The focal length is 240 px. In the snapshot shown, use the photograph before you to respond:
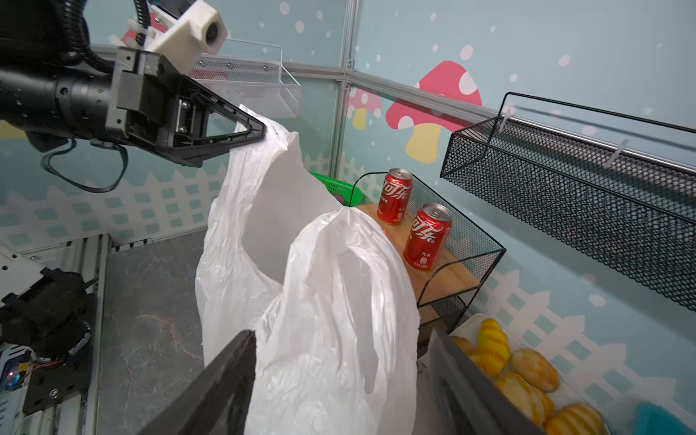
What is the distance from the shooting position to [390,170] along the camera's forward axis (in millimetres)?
552

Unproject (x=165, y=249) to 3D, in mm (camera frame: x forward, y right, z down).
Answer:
(652, -473, 105)

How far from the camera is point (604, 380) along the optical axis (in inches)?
17.81

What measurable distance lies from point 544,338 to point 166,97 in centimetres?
75.0

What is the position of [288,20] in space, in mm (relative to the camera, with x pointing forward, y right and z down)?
(674, -150, -485)

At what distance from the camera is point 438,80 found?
59.9 centimetres

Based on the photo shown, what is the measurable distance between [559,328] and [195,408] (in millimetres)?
674

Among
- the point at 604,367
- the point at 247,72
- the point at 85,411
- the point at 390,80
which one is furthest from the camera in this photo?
the point at 390,80

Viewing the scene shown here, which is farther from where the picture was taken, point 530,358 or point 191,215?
point 191,215

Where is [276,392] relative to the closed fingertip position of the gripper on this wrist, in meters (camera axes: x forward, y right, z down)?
(0.057, -0.040, 0.057)

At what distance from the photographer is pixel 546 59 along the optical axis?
1.427 feet

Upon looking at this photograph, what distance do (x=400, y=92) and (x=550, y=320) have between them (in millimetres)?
601

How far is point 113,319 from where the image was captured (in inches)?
19.30

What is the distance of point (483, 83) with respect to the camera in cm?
52.4

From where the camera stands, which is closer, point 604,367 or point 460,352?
point 460,352

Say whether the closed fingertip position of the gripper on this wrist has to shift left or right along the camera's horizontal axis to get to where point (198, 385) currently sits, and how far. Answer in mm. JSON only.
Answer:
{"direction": "left", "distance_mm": 36}

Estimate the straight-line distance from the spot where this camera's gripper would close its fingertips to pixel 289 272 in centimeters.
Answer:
8.0

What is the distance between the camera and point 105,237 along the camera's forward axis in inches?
25.87

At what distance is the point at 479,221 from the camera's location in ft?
1.925

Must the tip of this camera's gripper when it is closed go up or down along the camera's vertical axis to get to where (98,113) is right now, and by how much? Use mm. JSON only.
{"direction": "up", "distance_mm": 124}

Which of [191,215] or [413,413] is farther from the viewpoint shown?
[191,215]

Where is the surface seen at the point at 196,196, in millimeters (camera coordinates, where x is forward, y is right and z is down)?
(758, -454, -34)

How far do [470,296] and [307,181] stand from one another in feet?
1.398

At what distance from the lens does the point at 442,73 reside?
0.588 m

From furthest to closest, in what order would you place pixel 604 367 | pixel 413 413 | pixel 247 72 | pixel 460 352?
pixel 247 72, pixel 604 367, pixel 413 413, pixel 460 352

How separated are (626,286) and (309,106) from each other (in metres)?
0.855

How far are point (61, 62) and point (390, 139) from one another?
0.686m
